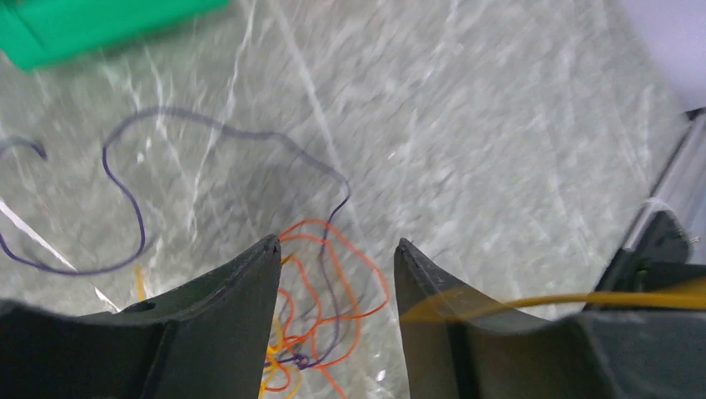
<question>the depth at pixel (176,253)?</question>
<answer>22.7 cm</answer>
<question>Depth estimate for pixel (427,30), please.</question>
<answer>32.1 cm</answer>
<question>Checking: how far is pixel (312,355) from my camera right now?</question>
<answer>25.3 cm</answer>
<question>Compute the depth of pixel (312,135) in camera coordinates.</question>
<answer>26.9 cm</answer>
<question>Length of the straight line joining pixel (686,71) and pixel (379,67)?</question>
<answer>46.0 cm</answer>
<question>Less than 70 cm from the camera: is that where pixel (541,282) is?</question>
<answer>Yep</answer>
